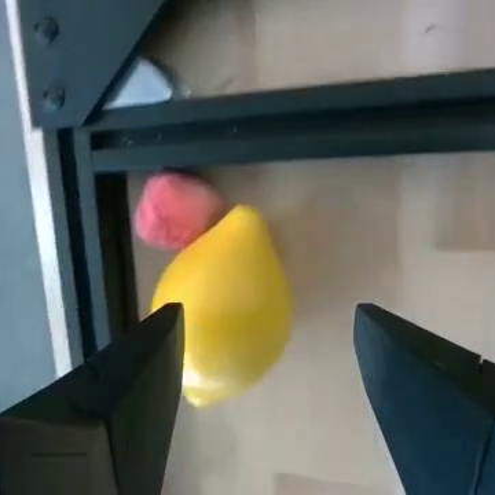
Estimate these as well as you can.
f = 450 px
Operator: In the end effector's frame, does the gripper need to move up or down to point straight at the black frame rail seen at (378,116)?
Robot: Up
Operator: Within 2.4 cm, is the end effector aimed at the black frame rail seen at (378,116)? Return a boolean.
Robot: False
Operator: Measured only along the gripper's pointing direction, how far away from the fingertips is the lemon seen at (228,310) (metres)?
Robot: About 0.015 m
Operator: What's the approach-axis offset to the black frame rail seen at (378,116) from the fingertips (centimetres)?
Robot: About 2.9 cm
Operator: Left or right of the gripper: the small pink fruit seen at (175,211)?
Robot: Left
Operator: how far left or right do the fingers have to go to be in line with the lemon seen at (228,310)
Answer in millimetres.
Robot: Left: 14 mm
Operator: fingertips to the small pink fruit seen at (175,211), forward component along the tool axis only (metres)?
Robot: About 0.039 m
